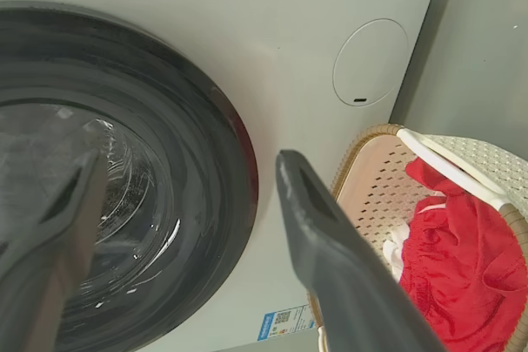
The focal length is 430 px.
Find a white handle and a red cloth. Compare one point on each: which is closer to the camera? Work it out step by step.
White handle: at (495, 199), depth ≈ 30.0 cm
Red cloth: at (464, 281), depth ≈ 42.4 cm
Compare the depths: 30.0 < 42.4
Answer: white handle
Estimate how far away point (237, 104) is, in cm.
47.1
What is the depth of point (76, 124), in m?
0.466
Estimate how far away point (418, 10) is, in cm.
48.3
